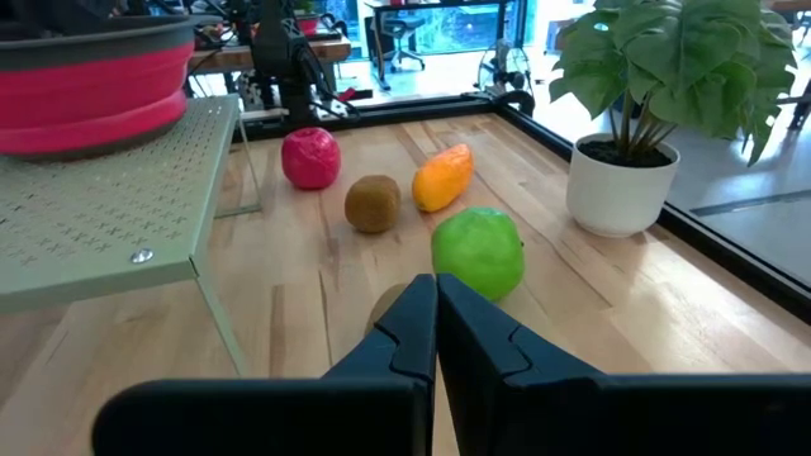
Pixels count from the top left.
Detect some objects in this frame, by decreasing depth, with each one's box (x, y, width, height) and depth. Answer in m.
1. office chair: [381, 15, 45, 57], 4.300 m
2. orange fruit: [412, 144, 62, 68], 0.468 m
3. green apple: [432, 208, 93, 92], 0.309 m
4. potted plant: [550, 0, 246, 237], 0.267 m
5. green metal rack: [0, 96, 247, 279], 0.221 m

